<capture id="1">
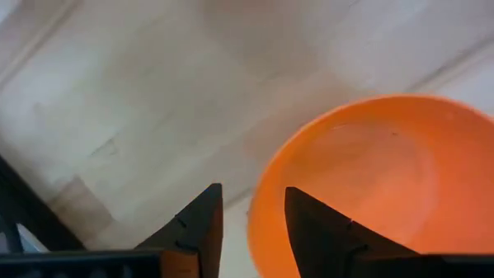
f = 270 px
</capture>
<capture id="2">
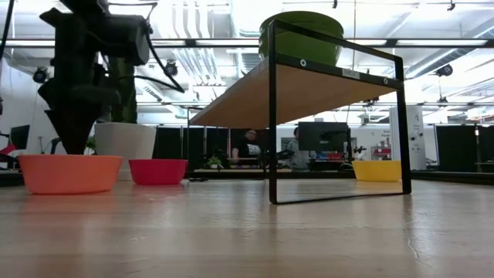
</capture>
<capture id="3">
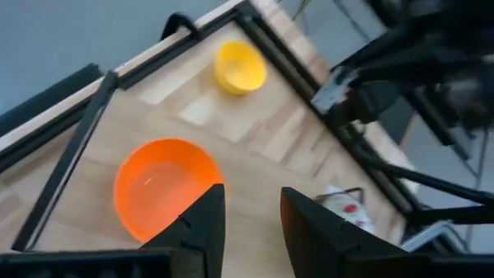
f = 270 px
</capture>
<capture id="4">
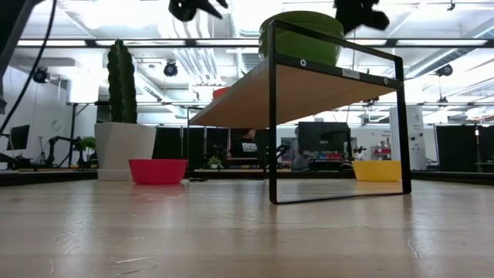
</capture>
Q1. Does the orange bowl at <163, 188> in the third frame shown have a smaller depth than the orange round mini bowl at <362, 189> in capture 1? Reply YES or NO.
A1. NO

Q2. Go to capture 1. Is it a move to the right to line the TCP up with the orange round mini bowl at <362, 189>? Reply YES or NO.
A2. YES

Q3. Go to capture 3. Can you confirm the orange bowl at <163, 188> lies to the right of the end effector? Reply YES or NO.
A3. NO

